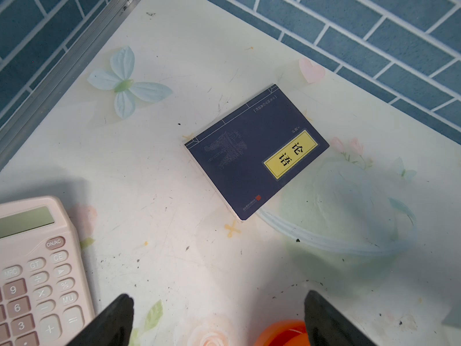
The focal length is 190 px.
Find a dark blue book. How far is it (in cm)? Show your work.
Pixel: (255, 149)
Opposite edges: (229, 114), (286, 183)
Size in pixels = √((286 − 229)² + (183 − 114)²) = 89 px
Physical size ≈ 12.8 cm
Depth = focal length × physical size / size in pixels = 190 × 12.8 / 89 = 27.3 cm
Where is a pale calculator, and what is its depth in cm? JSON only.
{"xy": [19, 299], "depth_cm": 18.9}
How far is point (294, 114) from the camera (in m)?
0.31
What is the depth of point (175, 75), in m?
0.30
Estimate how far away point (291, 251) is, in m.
0.27
